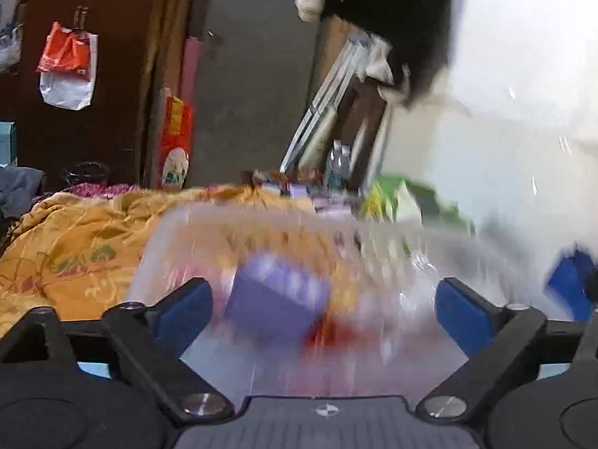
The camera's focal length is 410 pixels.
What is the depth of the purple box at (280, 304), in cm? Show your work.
Physical size ≈ 5.6 cm
Endpoints: (233, 282), (317, 321)
Size in the image = √((317 − 233)² + (321 − 282)²) = 93 px
Distance from the camera = focal length × physical size / size in the image = 410 × 5.6 / 93 = 24.7 cm
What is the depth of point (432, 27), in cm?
123.5
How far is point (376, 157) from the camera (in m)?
1.683
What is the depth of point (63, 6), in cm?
173.4
